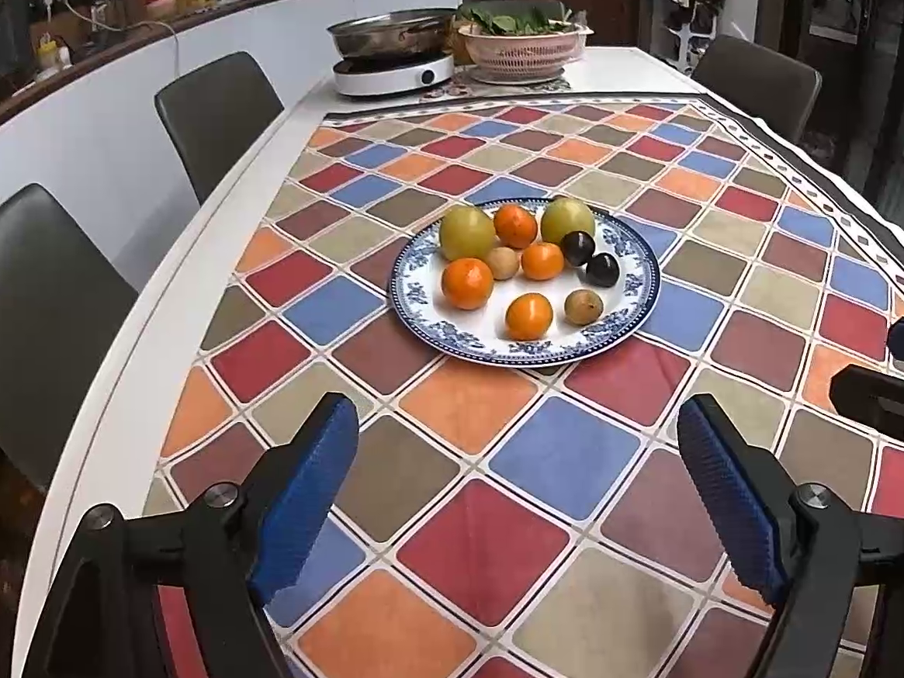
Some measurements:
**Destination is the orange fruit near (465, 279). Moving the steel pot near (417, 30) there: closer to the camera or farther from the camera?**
closer

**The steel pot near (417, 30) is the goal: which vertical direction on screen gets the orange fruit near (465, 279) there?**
up

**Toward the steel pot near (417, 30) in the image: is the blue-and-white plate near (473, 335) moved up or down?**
up

